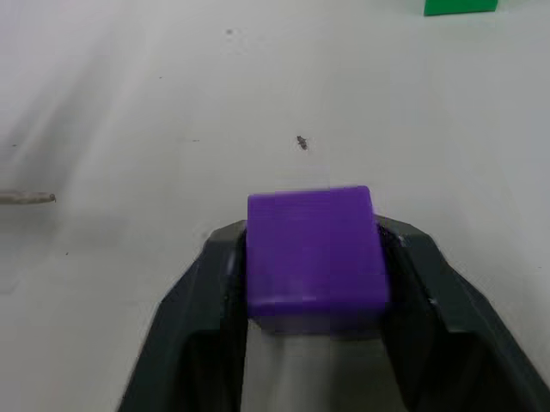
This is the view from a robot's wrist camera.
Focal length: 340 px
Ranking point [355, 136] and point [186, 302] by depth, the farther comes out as point [355, 136].
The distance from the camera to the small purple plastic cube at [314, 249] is 0.074 m.
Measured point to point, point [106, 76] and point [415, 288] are 0.175 m apart.
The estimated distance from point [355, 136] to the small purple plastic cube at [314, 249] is 0.063 m.
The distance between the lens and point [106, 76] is 0.170 m.
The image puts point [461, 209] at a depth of 0.103 m.
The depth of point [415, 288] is 0.063 m.
